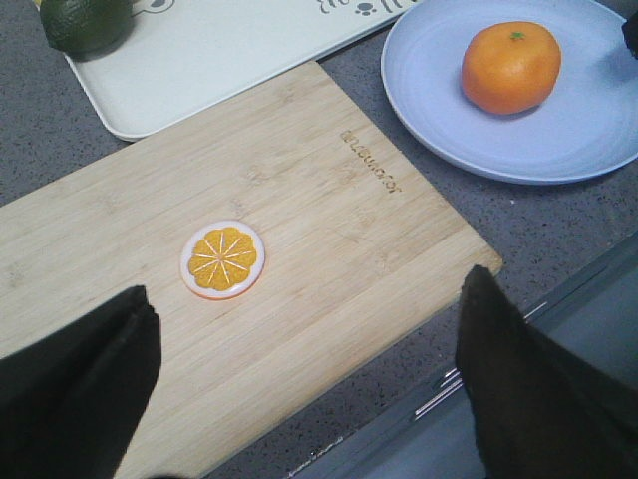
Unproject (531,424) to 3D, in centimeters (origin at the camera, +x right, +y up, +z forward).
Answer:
(3.6, -3.5, 8.4)

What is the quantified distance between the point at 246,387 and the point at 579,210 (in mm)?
268

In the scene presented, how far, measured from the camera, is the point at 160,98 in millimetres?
429

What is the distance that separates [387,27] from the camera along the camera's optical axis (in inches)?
18.70

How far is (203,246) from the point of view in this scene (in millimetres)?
333

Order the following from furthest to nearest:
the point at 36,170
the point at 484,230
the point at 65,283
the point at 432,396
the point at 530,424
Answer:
the point at 36,170 > the point at 484,230 > the point at 65,283 > the point at 432,396 > the point at 530,424

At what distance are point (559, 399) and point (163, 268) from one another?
0.950ft

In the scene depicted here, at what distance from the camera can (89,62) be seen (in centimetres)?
45.5

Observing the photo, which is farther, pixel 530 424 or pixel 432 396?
pixel 432 396

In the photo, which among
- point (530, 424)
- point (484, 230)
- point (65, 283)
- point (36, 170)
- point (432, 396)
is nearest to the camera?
point (530, 424)

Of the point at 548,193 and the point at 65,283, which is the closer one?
the point at 65,283

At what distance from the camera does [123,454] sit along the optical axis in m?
0.098

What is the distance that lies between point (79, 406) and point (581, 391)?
0.257 ft

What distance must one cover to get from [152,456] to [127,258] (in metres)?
0.127

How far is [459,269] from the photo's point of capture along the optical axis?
323 mm

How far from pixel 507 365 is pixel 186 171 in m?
0.316

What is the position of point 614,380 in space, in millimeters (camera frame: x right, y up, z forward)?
(46, -25, 77)

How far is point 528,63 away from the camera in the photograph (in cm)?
36.3

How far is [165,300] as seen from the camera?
317mm

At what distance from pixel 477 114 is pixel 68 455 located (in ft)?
1.306

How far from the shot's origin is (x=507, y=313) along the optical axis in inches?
3.79

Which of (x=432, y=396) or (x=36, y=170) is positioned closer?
(x=432, y=396)

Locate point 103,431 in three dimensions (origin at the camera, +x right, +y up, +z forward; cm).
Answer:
(-3.9, -3.8, 8.8)
